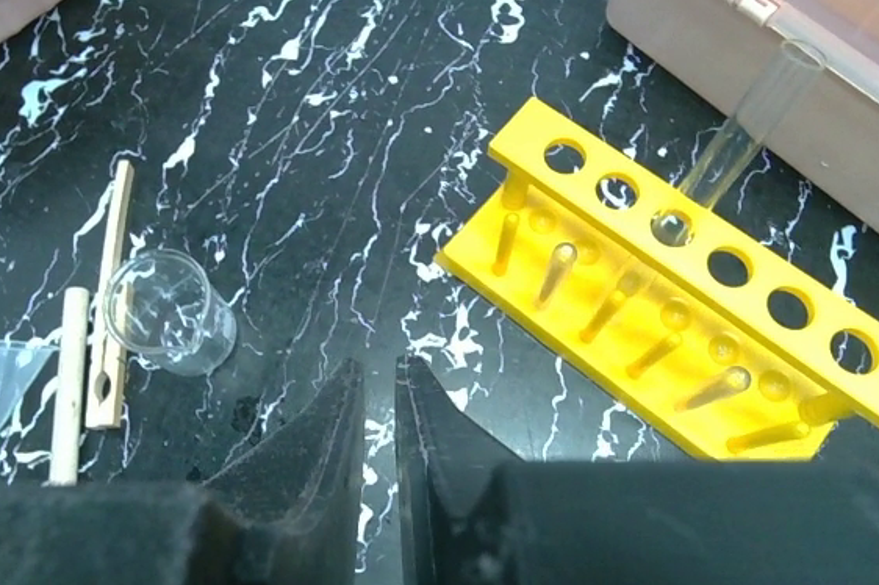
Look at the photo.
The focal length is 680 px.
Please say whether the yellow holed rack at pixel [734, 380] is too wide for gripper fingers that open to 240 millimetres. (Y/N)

N

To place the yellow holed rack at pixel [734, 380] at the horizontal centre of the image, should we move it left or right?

left

